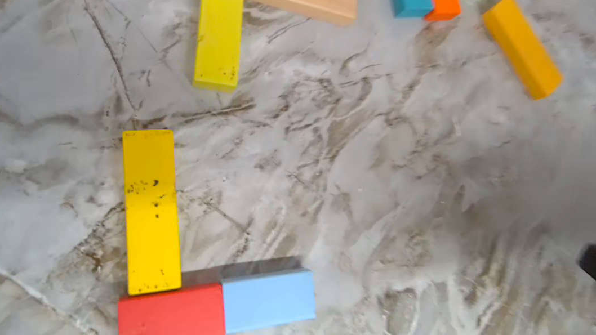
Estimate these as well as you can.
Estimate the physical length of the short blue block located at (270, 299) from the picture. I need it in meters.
0.059
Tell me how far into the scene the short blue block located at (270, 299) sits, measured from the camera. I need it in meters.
0.237
